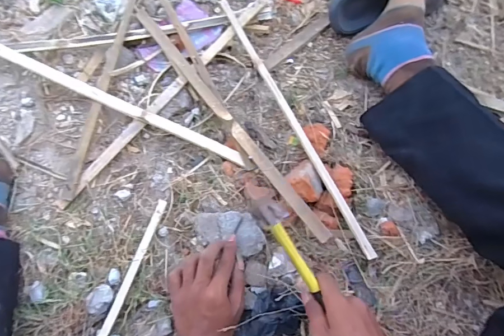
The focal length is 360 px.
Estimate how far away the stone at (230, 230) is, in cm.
51.6
